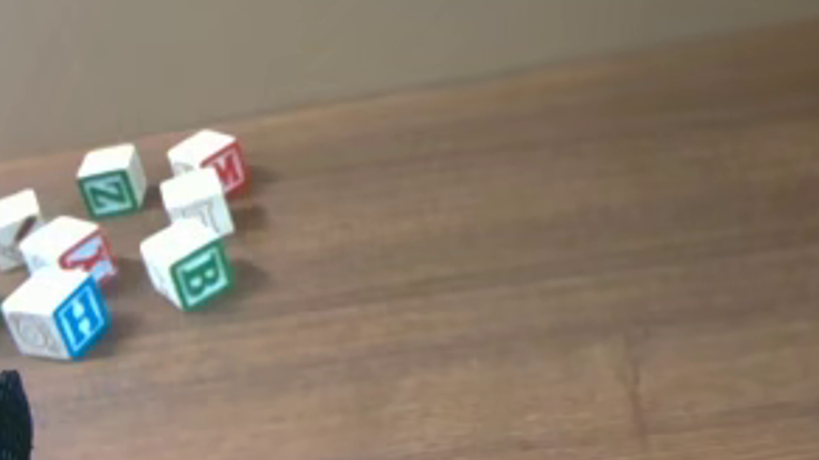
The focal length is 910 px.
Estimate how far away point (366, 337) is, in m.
0.404
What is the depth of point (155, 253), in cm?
44.0
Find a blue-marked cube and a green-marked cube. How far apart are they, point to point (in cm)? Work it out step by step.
Blue-marked cube: at (57, 309), depth ≈ 41.4 cm
Green-marked cube: at (113, 178), depth ≈ 53.1 cm
Gap in the image plane ≈ 5.3 cm
Depth gap = 53.1 - 41.4 = 11.7 cm
Distance = √(gap in the image plane² + depth gap²) = √(5.3² + 11.7²) = 12.8 cm
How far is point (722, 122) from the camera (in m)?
0.532
